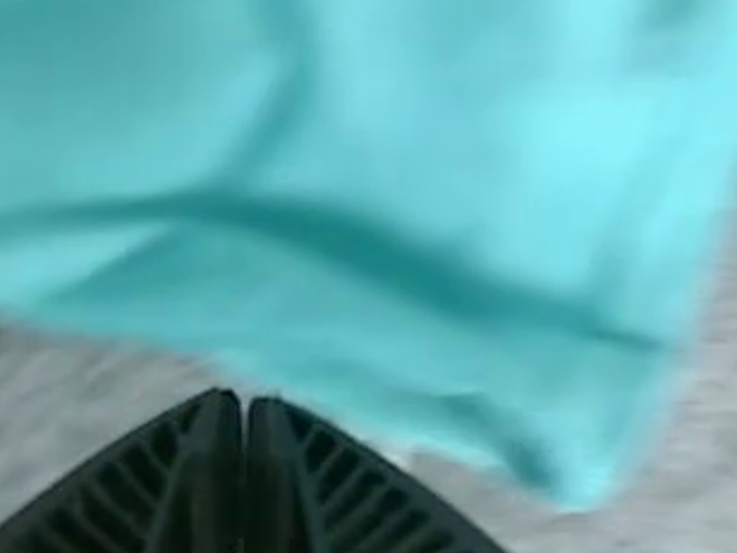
**Question:** Give an estimate of the distance between the point at [336, 240] and the teal shirt located at [242, 65]. Answer in inches. Answer in JSON.
**Answer:** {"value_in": 1.6}

**Question:** Give an estimate of the distance between the point at [530, 190] and the point at [312, 250]. Answer in inches. Answer in JSON.
**Answer:** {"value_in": 1.8}

**Question:** Give an estimate of the distance between the point at [111, 345] and the point at [484, 429]. Answer in inches. Answer in JSON.
**Answer:** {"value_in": 3.1}

**Question:** Give an estimate of the distance between the point at [527, 73] and the point at [446, 61]. Answer in inches. Answer in JSON.
**Answer:** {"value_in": 0.7}

